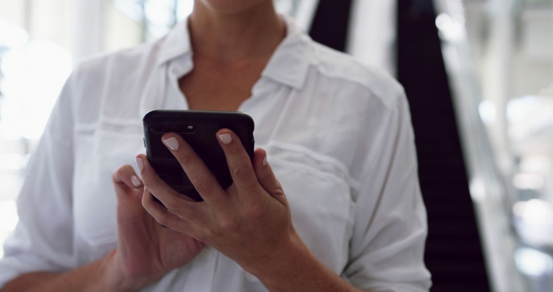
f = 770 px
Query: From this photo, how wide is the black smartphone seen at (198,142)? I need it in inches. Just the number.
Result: 3.1
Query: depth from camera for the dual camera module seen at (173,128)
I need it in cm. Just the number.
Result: 56.8
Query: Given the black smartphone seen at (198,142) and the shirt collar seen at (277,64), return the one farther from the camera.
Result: shirt collar
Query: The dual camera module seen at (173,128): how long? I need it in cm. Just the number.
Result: 3.3
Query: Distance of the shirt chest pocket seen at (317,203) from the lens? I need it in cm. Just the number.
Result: 70.2
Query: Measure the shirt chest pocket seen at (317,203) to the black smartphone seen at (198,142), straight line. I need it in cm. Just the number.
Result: 17.2
